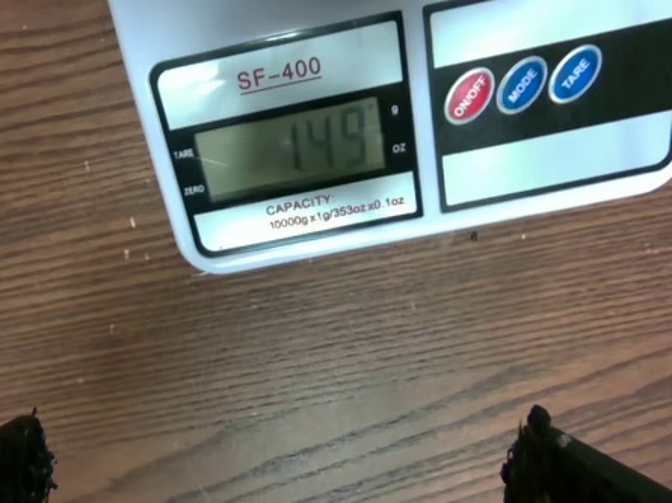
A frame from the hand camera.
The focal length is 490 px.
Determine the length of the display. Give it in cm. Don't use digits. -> Five centimetres.
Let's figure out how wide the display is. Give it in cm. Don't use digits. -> Two centimetres.
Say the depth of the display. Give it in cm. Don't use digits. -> Fourteen centimetres.
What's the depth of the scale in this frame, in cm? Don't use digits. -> Fourteen centimetres.
